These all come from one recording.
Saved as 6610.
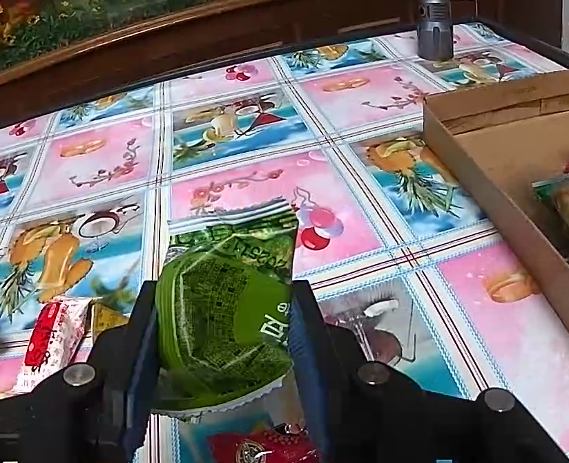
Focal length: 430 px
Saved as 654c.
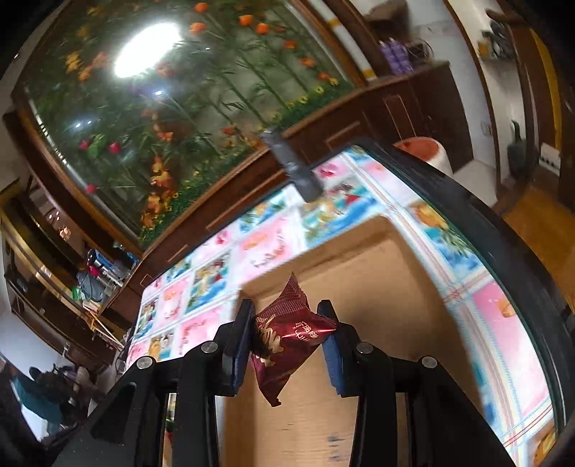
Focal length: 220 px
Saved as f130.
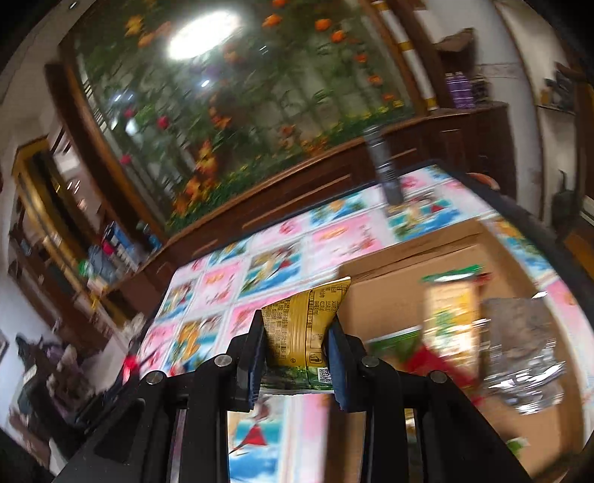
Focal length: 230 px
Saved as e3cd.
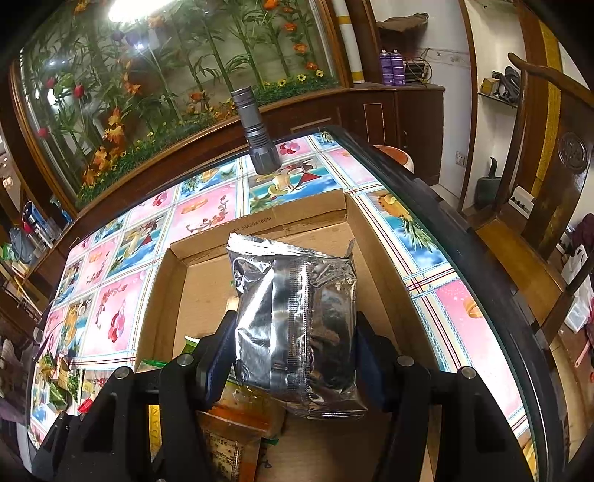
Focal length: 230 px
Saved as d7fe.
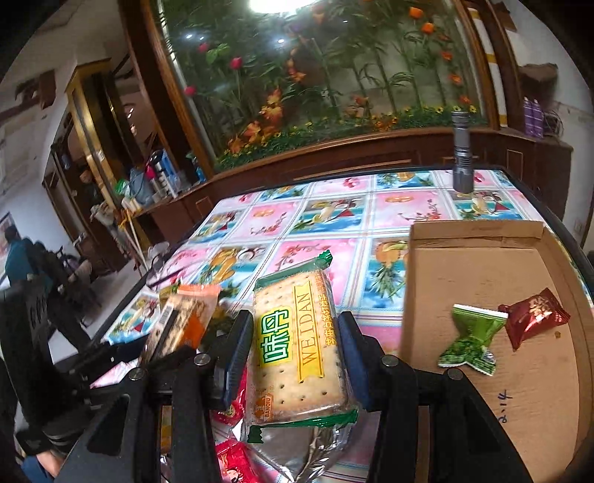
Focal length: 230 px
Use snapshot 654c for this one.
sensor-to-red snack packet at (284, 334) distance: 9.2 cm
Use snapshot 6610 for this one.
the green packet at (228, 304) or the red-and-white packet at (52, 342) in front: the green packet
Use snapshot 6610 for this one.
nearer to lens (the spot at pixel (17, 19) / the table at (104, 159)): the table at (104, 159)
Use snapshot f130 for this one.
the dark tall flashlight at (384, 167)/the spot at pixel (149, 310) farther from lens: the spot at pixel (149, 310)
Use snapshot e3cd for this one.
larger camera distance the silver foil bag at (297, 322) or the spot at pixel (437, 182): the spot at pixel (437, 182)
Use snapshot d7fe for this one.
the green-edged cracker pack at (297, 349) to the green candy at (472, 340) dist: 13.3 cm
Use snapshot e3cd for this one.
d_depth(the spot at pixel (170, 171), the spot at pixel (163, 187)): 56.9 cm
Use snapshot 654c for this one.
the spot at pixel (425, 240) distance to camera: 20.8 cm
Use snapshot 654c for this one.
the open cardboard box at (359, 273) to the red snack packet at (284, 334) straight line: 16.8 cm
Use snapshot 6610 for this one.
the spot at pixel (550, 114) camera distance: 33.1 cm
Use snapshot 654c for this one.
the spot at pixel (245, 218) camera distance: 51.8 cm
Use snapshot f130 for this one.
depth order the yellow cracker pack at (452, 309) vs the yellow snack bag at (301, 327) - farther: the yellow cracker pack
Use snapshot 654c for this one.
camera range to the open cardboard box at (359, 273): 23.7 cm
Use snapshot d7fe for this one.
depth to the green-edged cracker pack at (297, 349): 9.9 cm
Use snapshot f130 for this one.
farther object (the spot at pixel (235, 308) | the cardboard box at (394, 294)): the spot at pixel (235, 308)
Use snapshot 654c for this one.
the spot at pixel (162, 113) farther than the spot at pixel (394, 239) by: 69.7 cm
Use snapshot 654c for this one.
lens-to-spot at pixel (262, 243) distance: 41.3 cm
